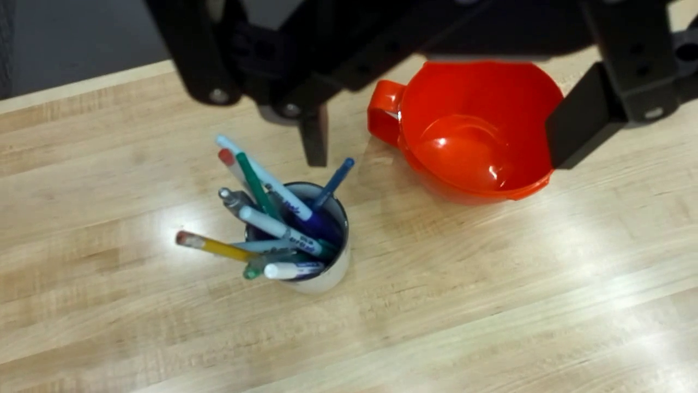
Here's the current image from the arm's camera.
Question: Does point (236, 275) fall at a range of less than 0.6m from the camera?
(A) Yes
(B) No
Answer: A

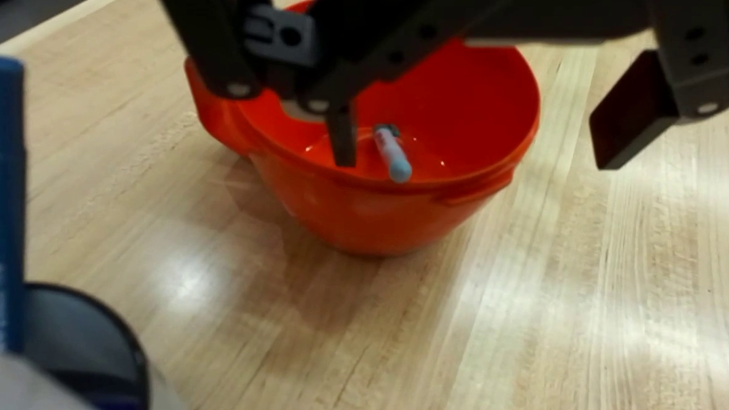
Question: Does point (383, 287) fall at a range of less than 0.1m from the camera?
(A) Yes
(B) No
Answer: B

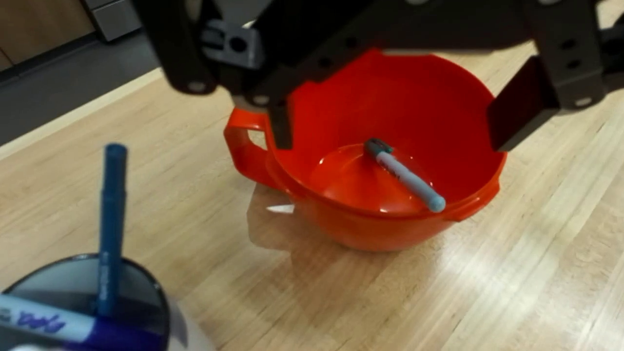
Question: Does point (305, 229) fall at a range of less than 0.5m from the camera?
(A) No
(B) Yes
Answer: B

